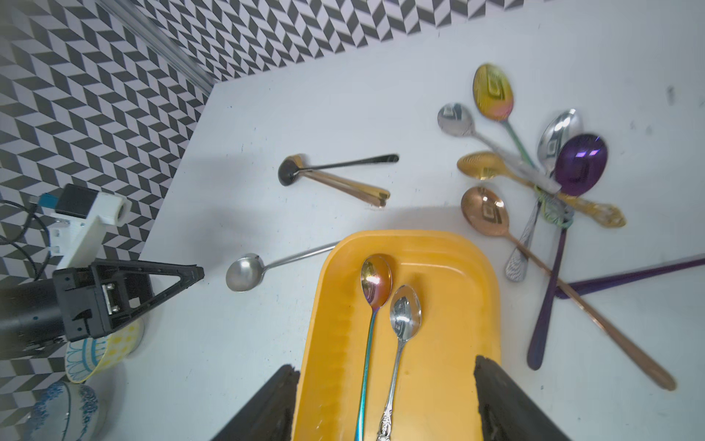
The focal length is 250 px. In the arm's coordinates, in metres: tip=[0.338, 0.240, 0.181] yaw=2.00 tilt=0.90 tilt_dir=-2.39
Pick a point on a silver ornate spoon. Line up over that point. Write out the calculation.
Silver ornate spoon: pixel (404, 314)
Spot straight below the gripper: (435, 348)
Gap right in the image ≈ -0.025 m
Gap up in the image ≈ 0.029 m
Image right, in the arm's axes = (cos(yaw), sin(yaw)) = (cos(2.00), sin(2.00)) = (-0.416, 0.909)
Image up, in the arm's axes = (-sin(yaw), cos(yaw)) = (-0.909, -0.416)
Move = gap right × image right + gap up × image up = -0.025 × (-0.416, 0.909) + 0.029 × (-0.909, -0.416) = (-0.016, -0.035) m
Goal = tip + move = (0.338, 0.240) + (-0.016, -0.035) = (0.322, 0.205) m
Distance to move = √((-0.016)² + (-0.035)²) = 0.038 m
Already lined up (within 0.02 m)? 0.038 ≥ 0.02, so no
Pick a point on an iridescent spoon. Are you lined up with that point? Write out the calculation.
Iridescent spoon: pixel (376, 280)
Spot straight below the gripper: (435, 348)
Gap right in the image ≈ -0.050 m
Gap up in the image ≈ 0.059 m
Image right, in the arm's axes = (cos(yaw), sin(yaw)) = (cos(2.00), sin(2.00)) = (-0.416, 0.909)
Image up, in the arm's axes = (-sin(yaw), cos(yaw)) = (-0.909, -0.416)
Move = gap right × image right + gap up × image up = -0.050 × (-0.416, 0.909) + 0.059 × (-0.909, -0.416) = (-0.033, -0.070) m
Goal = tip + move = (0.338, 0.240) + (-0.033, -0.070) = (0.305, 0.170) m
Distance to move = √((-0.033)² + (-0.070)²) = 0.077 m
Lined up (within 0.02 m)? 0.077 ≥ 0.02, so no
